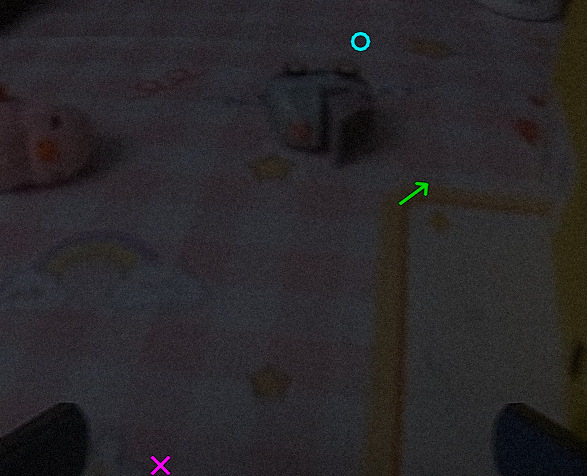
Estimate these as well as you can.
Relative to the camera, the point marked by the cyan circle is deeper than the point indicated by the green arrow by 13.7 centimeters.
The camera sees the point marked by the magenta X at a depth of 22.7 centimeters.
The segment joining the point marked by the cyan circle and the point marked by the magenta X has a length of 37.6 centimeters.
